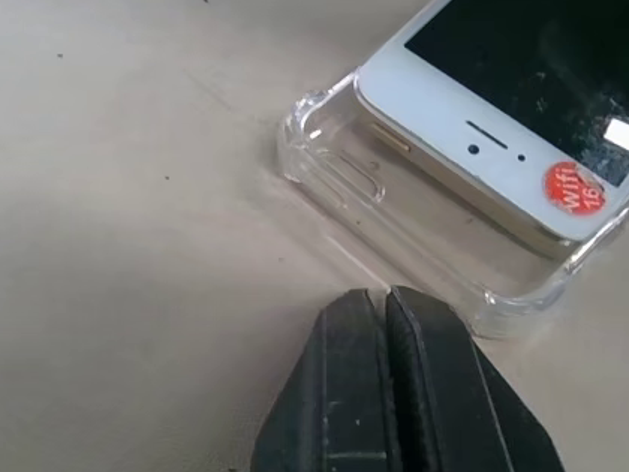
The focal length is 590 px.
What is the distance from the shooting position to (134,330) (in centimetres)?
9.9

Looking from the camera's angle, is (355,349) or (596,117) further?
(596,117)

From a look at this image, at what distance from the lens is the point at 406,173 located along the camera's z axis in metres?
0.116

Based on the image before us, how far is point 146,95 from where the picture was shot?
4.84 inches

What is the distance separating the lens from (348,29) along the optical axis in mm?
134

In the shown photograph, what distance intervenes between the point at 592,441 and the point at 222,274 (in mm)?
69

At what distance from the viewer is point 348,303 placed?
93 mm

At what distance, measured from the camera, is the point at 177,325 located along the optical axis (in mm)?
100

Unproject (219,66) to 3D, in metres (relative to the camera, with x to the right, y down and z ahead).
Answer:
(-0.020, -0.035, 0.127)

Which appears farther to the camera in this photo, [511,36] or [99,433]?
[511,36]

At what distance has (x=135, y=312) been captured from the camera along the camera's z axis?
0.100 metres

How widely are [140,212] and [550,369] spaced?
79mm

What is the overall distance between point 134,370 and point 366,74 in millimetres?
69

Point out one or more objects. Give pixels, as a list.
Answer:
- clear plastic phone case (343,179)

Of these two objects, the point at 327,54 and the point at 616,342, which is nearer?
the point at 616,342

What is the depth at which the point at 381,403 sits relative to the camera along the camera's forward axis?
63mm

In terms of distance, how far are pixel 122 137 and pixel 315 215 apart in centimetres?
4.1

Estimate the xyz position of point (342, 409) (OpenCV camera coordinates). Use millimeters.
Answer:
(3, 19, 62)
